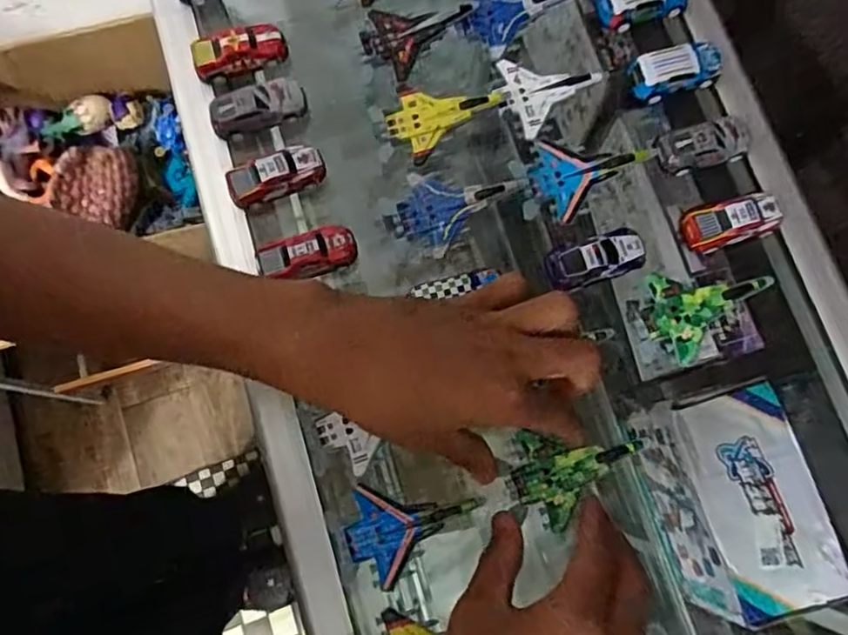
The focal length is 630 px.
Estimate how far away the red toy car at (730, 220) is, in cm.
41.2
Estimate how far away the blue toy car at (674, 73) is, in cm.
43.5
